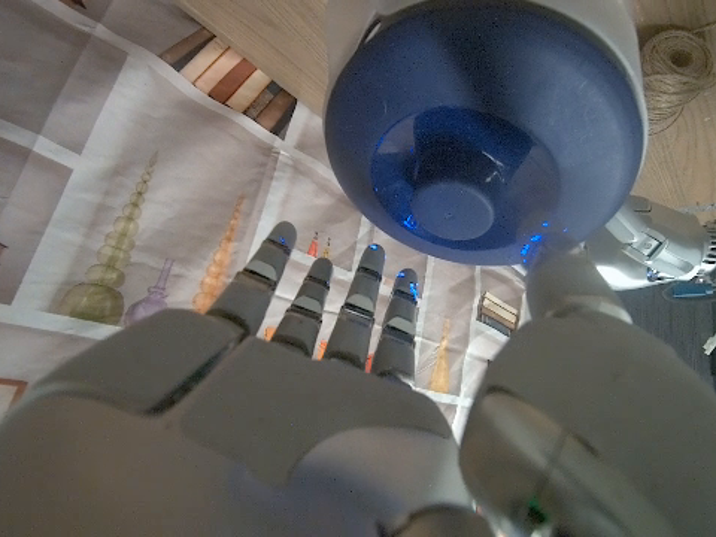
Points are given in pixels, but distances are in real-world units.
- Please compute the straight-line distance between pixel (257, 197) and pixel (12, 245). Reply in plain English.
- Estimated: 26.5 centimetres.
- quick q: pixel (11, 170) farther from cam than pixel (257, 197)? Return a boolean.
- False
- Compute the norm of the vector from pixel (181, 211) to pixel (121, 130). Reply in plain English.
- Around 10.4 centimetres.
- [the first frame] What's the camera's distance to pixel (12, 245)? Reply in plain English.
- About 35.8 centimetres from the camera.
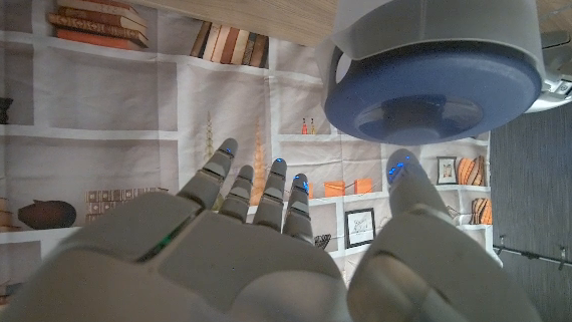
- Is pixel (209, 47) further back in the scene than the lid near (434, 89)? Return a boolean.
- True
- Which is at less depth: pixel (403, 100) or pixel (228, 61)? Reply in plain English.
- Going with pixel (403, 100).
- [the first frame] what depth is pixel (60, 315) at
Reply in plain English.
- I'd estimate 37.4 centimetres.
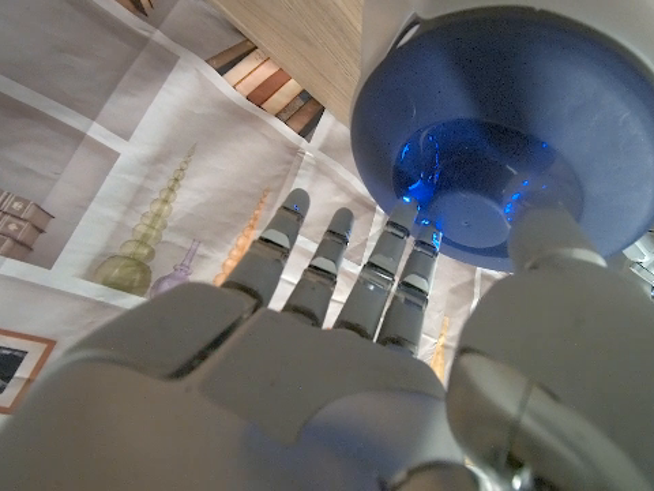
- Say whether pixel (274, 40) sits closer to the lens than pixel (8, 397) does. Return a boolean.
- False
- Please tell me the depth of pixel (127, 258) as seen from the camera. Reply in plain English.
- Its depth is about 42.8 centimetres.
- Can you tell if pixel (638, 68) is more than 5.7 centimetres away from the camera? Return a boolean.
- True
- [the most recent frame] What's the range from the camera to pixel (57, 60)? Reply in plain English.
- About 41.2 centimetres from the camera.
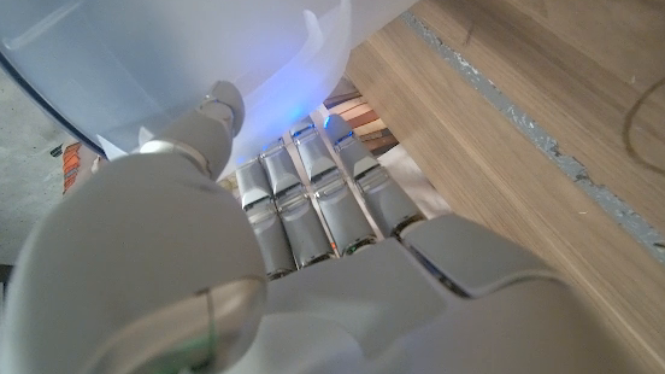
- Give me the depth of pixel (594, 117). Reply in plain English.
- Close to 19.1 centimetres.
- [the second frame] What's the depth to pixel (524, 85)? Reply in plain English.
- 14.6 centimetres, roughly.
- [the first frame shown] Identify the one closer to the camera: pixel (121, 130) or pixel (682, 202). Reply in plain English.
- Pixel (121, 130) is closer to the camera.
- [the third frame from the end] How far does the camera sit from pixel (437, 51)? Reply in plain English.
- Maybe 13.7 centimetres.
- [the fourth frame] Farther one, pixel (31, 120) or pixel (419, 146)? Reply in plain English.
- Pixel (31, 120).
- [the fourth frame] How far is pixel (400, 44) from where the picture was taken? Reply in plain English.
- 35.6 centimetres, roughly.
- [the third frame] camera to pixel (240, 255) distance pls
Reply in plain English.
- Pixel (240, 255) sits about 48.4 centimetres away.
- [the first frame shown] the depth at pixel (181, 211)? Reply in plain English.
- The depth is 45.3 centimetres.
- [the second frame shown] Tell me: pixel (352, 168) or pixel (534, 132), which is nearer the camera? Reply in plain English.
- Pixel (352, 168) is the nearer one.
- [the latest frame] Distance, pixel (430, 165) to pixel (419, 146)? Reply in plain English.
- ~3.5 centimetres
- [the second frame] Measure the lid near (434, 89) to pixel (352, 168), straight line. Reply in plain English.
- Just about 49.4 centimetres.
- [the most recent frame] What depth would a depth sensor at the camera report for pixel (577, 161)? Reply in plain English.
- The camera is 21.8 centimetres from pixel (577, 161).
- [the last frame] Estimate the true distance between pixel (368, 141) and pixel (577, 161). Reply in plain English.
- Looks like 37.6 centimetres.
